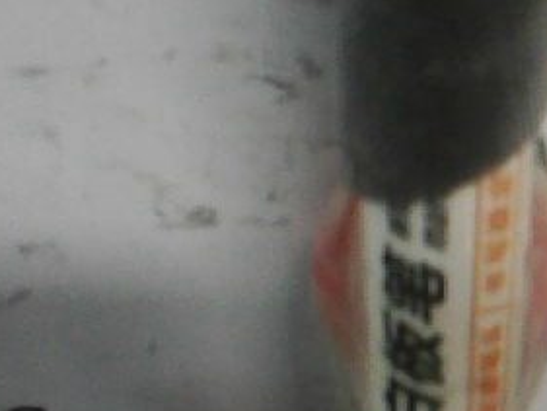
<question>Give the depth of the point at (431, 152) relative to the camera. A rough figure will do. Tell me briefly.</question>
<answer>Relative to the camera, the point at (431, 152) sits at a depth of 7 cm.</answer>
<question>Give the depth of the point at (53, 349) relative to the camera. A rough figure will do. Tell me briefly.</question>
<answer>Relative to the camera, the point at (53, 349) sits at a depth of 13 cm.</answer>
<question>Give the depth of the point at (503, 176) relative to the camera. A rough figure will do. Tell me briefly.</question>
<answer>Relative to the camera, the point at (503, 176) sits at a depth of 7 cm.</answer>
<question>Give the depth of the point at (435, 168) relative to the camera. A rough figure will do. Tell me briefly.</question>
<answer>Relative to the camera, the point at (435, 168) sits at a depth of 7 cm.</answer>
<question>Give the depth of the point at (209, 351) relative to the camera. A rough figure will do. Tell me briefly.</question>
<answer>Relative to the camera, the point at (209, 351) sits at a depth of 13 cm.</answer>
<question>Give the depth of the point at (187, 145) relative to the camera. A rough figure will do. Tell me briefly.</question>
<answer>Relative to the camera, the point at (187, 145) sits at a depth of 11 cm.</answer>
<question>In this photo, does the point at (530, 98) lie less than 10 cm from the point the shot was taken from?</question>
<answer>Yes</answer>
